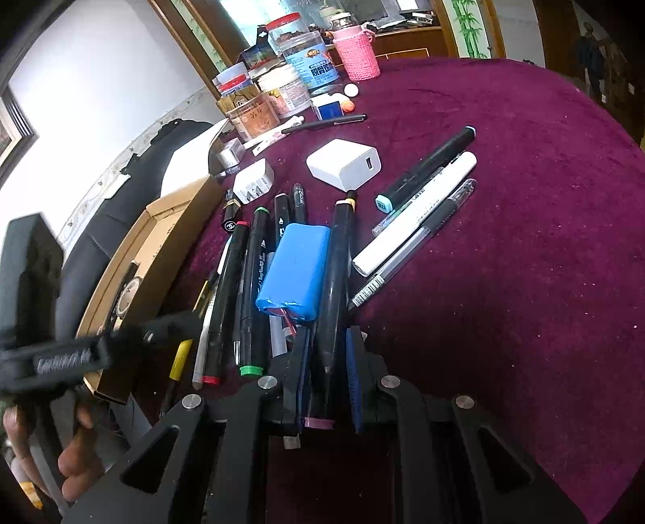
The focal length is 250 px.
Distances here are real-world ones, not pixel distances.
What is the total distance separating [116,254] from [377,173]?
41.9 cm

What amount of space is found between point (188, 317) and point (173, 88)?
1.926 m

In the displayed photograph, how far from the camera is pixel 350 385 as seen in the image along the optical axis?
0.084 m

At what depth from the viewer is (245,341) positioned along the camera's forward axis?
14.6 centimetres

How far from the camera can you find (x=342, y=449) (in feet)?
0.332

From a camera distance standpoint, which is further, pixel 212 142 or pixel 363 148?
pixel 212 142

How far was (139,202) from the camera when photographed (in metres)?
0.960

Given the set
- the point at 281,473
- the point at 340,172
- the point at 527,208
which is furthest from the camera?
the point at 340,172

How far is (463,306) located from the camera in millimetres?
120

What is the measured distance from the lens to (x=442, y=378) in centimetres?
10.4

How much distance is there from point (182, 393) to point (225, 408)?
12.8cm

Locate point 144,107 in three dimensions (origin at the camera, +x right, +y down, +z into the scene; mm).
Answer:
(-1157, -1061, 1013)

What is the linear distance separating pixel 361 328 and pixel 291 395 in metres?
0.073

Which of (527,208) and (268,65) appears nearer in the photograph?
(527,208)

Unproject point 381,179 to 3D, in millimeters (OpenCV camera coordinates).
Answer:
(50, -82, 205)

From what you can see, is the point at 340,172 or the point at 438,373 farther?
the point at 340,172

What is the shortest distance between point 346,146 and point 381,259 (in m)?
0.128

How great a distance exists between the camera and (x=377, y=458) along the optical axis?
9.3 centimetres

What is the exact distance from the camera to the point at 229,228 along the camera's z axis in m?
0.244

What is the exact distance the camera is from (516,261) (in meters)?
0.118

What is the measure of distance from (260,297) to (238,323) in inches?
1.52

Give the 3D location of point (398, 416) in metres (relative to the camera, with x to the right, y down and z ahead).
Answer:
(0.021, 0.042, 0.061)

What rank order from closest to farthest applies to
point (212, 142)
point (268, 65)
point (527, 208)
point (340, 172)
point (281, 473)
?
point (281, 473)
point (527, 208)
point (340, 172)
point (212, 142)
point (268, 65)
